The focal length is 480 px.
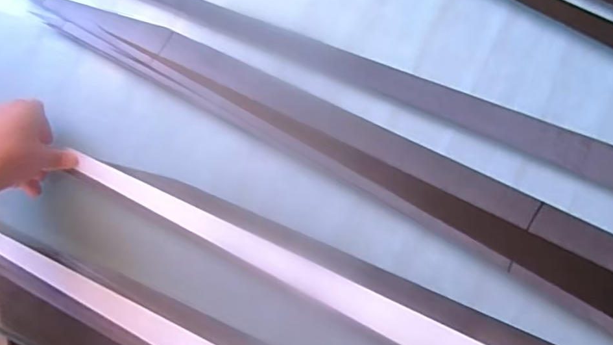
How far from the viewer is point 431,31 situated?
0.534 m

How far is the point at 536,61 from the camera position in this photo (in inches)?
20.63

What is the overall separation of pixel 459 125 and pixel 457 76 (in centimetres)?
5.7

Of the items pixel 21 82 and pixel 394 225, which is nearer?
pixel 394 225

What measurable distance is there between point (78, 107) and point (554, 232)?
0.521 m

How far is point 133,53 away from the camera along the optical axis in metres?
0.527

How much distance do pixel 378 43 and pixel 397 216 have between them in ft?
0.639

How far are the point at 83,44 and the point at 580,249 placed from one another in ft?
1.854

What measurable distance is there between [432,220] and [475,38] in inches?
8.48

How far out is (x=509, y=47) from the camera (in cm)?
52.7

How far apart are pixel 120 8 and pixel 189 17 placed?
7.7cm

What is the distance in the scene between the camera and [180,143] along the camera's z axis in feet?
1.701

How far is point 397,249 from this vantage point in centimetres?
48.4

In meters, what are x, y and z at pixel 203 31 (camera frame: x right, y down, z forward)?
(-0.114, -0.156, 0.523)

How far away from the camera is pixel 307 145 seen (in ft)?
1.660

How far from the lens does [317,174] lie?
1.641 feet

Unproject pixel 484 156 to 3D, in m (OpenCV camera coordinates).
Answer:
(0.189, -0.018, 0.503)

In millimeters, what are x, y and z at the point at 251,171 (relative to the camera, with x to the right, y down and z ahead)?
(-58, -2, 508)

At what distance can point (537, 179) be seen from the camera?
49.4 cm
